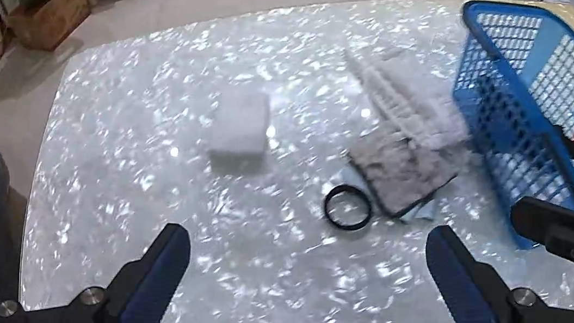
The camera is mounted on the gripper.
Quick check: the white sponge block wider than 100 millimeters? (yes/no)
no
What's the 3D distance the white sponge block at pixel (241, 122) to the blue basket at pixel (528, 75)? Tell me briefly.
Around 395 millimeters.
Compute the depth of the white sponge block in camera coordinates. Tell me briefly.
About 357 millimeters.
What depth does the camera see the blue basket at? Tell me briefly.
That's 393 millimeters.
